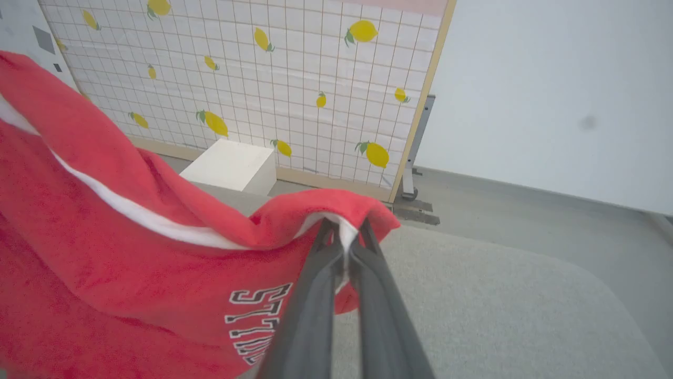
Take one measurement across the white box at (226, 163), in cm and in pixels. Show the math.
Actual size ~ 27.2 cm
Edge pixels: (197, 158), (275, 173)
Size in the image = sqrt((275 - 197)**2 + (173 - 158)**2) = 79 px
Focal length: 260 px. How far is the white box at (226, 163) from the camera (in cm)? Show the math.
Depth = focal length * actual size / size in the image = 260 * 27.2 / 79 = 89.5 cm
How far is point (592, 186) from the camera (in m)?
0.96
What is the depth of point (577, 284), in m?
0.37
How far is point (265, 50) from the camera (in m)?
0.75
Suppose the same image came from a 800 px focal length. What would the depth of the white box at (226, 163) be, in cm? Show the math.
Depth = focal length * actual size / size in the image = 800 * 27.2 / 79 = 275.4 cm
